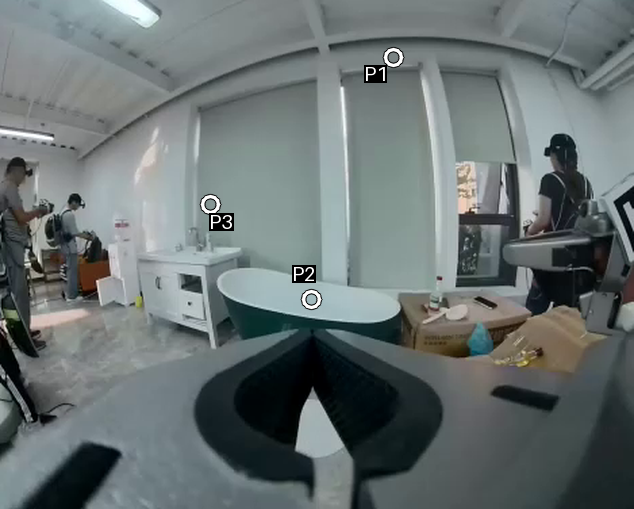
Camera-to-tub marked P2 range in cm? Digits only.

170

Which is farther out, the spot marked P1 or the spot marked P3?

spot marked P3

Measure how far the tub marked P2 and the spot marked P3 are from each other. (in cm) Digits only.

156

